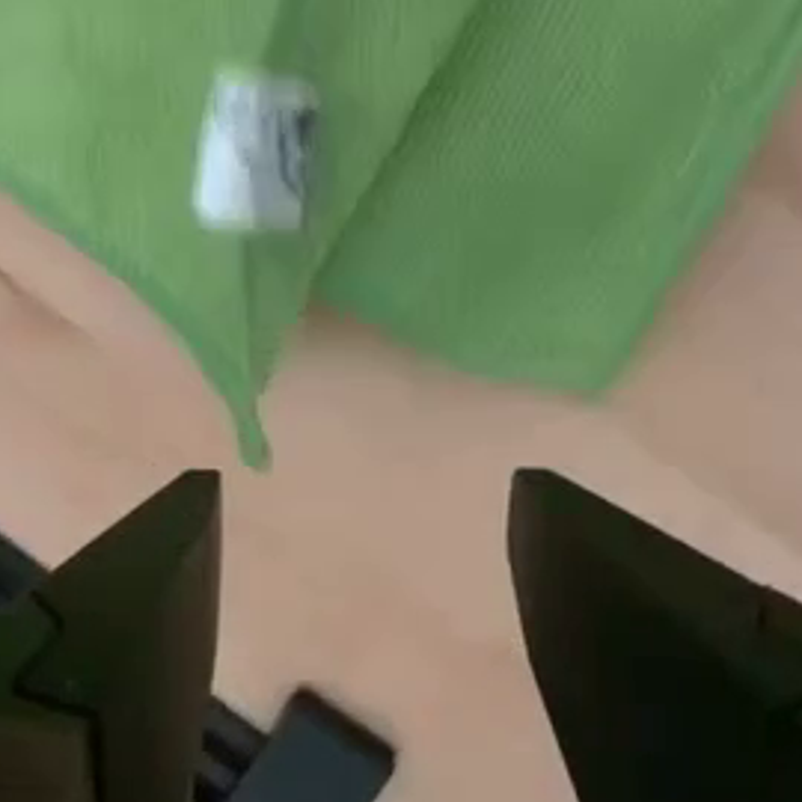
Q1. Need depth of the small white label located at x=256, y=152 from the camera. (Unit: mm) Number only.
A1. 168

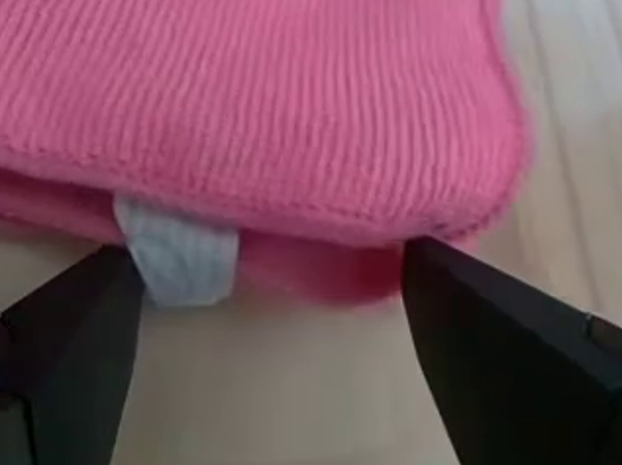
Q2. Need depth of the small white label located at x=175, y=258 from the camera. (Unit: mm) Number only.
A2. 103

